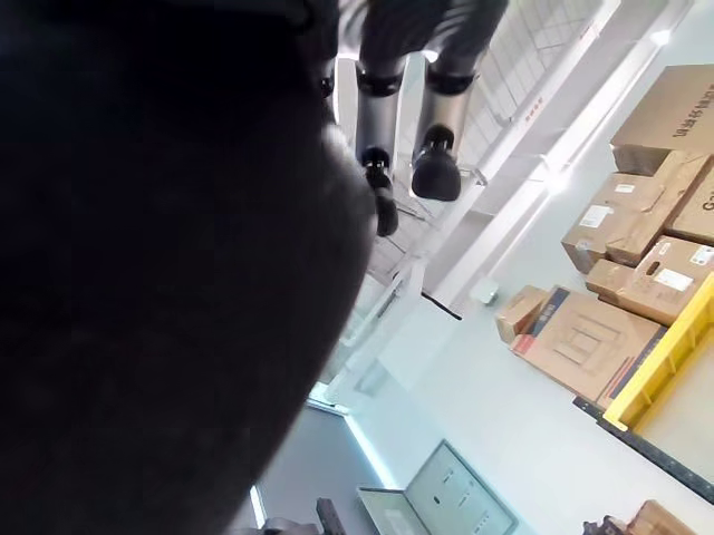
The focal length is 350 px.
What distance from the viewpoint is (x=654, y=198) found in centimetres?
133.1

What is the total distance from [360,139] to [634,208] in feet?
5.61

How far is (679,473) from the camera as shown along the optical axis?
1067 millimetres

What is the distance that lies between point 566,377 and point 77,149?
177.4cm

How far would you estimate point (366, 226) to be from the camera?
0.07m

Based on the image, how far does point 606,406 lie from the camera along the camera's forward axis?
1.31m

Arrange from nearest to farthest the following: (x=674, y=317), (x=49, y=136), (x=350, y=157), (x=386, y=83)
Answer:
(x=49, y=136) < (x=350, y=157) < (x=386, y=83) < (x=674, y=317)

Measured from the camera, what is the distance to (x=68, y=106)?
0.04 meters

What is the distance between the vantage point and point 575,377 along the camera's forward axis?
56.86 inches

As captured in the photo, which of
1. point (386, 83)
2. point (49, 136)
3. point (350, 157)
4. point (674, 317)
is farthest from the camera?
point (674, 317)

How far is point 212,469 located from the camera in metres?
0.05

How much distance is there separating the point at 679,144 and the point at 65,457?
2057 millimetres

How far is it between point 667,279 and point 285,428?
1621 mm

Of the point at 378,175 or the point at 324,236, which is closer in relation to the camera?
the point at 324,236

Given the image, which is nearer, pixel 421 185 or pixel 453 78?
pixel 453 78

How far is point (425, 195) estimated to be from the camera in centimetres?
12.6

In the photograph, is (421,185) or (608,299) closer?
(421,185)

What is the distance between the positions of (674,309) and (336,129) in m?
1.57

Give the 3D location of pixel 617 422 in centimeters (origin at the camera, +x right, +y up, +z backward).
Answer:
(96.6, -48.0, -121.9)

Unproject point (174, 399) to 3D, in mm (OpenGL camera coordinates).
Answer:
(-23, -16, -50)

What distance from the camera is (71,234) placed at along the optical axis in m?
0.04

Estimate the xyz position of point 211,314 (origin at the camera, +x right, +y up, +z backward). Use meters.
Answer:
(-0.019, -0.004, -0.052)

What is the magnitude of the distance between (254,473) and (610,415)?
1.56 m
